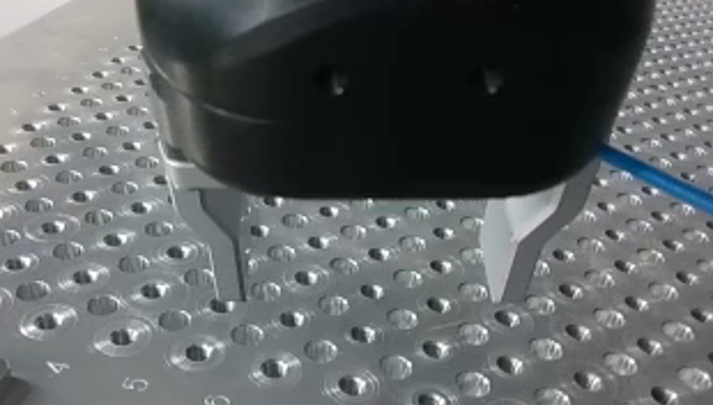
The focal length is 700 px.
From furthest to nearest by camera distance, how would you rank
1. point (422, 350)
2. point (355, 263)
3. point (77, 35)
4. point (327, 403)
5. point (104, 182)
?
point (77, 35)
point (104, 182)
point (355, 263)
point (422, 350)
point (327, 403)

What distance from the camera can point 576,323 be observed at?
0.207 m

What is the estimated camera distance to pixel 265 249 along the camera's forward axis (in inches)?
8.56

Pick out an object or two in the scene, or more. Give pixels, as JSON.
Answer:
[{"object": "blue cable", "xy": [698, 199]}]

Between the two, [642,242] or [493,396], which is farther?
[642,242]

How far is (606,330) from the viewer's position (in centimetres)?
20.6

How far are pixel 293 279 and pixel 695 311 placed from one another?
124mm

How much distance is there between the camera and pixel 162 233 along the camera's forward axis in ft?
0.718

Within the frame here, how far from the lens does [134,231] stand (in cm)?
21.6

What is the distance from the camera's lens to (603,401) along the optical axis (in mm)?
180

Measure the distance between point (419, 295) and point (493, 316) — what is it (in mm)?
22

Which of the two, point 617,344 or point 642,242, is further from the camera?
point 642,242

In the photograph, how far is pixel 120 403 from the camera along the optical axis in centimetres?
15.7

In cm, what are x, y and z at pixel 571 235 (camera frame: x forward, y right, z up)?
(25.0, 7.5, -1.2)

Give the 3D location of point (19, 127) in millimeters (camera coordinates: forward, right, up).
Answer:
(265, -129, 29)

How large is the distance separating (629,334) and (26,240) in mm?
180

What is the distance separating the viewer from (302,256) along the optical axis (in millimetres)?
217

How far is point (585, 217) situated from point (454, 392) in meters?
0.114
